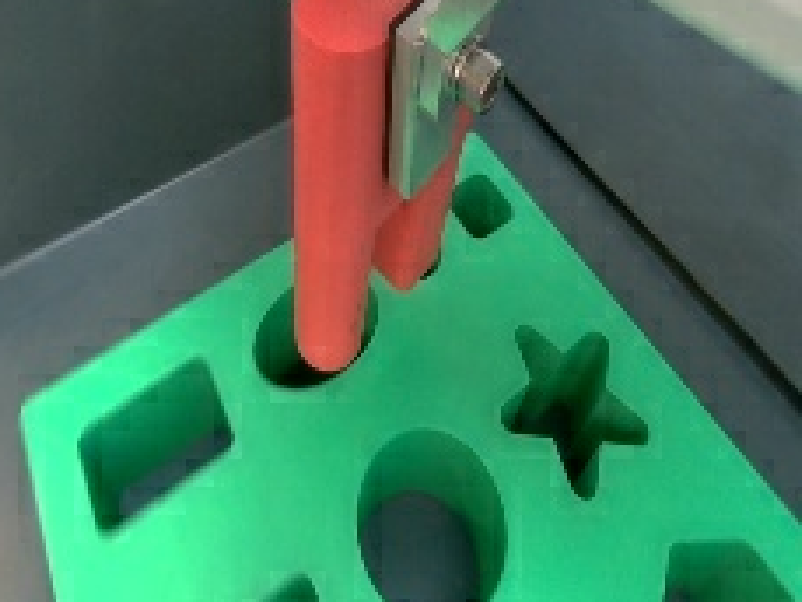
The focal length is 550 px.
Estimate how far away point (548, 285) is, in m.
0.24
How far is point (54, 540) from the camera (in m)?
0.19
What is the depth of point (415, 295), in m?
0.24
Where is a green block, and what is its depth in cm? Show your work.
Pixel: (590, 484)
Edges: (26, 411), (702, 411)
Size in pixels = 702 - 26 = 676 px
True size ~ 26.4 cm
Depth = focal length * true size / size in pixels = 550 * 26.4 / 676 = 21.5 cm
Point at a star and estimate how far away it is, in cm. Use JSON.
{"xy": [565, 400], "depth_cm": 25.4}
